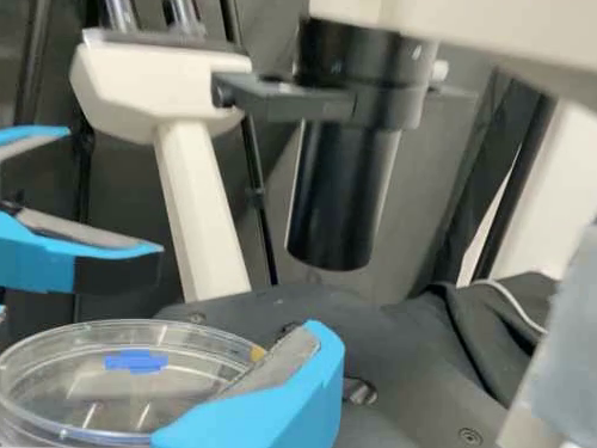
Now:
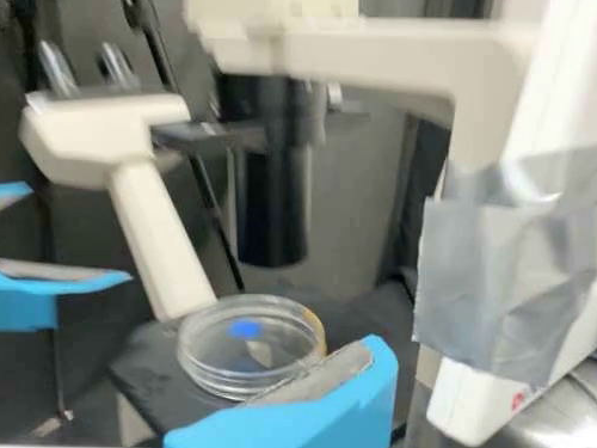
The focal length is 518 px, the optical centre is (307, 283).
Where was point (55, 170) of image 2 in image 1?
[99, 115]
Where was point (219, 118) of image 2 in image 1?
[298, 77]
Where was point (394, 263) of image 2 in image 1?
[433, 273]
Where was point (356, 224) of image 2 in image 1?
[401, 225]
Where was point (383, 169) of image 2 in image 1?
[440, 172]
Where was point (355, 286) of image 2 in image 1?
[388, 289]
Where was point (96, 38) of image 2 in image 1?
out of view
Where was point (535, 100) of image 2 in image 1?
out of view
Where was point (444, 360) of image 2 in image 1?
out of view
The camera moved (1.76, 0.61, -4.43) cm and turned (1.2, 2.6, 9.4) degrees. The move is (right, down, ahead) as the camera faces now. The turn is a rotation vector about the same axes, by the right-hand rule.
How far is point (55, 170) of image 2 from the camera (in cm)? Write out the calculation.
Same point in image 1: (99, 115)
Lens distortion: small
Corrected for the turn = (99, 115) rotated by (-1.2, -2.6, -9.4) degrees = (48, 162)
Parallax in y = 162 - 170 = -8 px, too small to triangulate
Estimated depth ≈ 43.2 cm
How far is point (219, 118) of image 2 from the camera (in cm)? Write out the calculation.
Same point in image 1: (298, 77)
Lens distortion: small
Corrected for the turn = (298, 77) rotated by (-1.2, -2.6, -9.4) degrees = (242, 95)
Parallax in x = 242 - 219 = 23 px
Pixels from centre = 242 - 307 = -65 px
Depth = (focal length × move right - pixels from centre × move ahead) / parallax = (518 × 1.76 - (-65) × (-4.43)) / 23 = (911.68 - 287.95) / 23 = 623.73 / 23 = 27.1 cm
